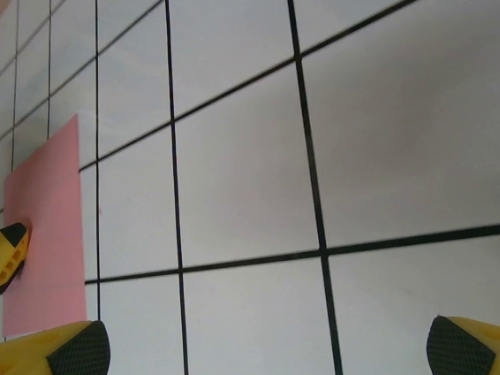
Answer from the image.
Q1. is the gripper right of the pink paper seen at (x=45, y=297)
A1. Yes.

Q2. Approach-axis distance from fingertips to the pink paper seen at (x=45, y=297), please. Reply in plain English.
A2. Approx. 18.9 cm.

